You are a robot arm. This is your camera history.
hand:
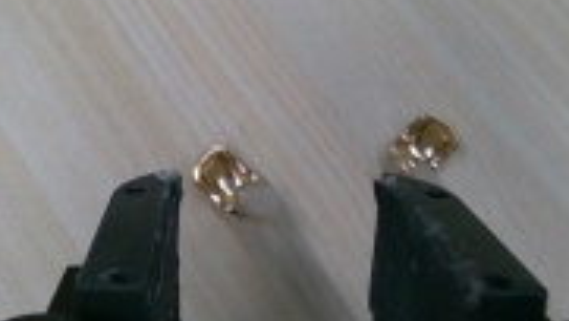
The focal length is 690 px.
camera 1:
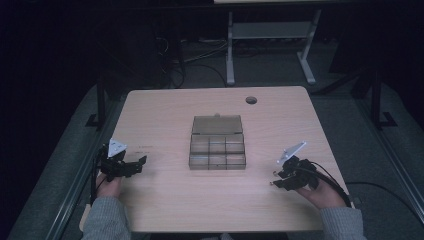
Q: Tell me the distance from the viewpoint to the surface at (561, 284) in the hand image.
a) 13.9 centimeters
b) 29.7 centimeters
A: a
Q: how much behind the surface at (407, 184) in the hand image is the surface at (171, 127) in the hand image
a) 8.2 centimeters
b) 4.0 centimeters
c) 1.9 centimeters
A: b
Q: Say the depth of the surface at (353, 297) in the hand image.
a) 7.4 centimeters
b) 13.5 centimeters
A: b
